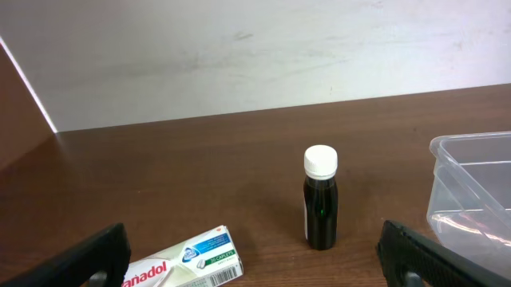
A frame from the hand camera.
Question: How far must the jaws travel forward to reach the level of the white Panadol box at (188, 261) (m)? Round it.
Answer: Approx. 0.10 metres.

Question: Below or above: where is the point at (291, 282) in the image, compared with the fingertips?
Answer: Below.

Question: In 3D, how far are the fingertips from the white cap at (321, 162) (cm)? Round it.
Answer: Approx. 15 centimetres.

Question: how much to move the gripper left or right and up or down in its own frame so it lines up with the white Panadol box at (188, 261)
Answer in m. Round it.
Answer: 0.07 metres to the left, 0.14 metres down.

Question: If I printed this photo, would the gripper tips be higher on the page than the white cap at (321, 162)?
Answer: No.

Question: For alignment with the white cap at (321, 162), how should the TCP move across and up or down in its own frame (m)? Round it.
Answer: 0.06 metres to the right, 0.05 metres down.

